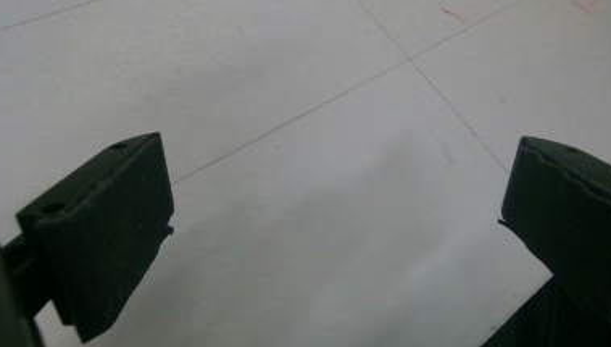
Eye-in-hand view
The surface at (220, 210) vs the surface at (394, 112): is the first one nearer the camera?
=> Yes.
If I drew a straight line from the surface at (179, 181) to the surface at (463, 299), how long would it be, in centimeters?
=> 11.1 cm.
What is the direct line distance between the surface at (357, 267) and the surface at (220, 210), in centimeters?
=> 5.3 cm.
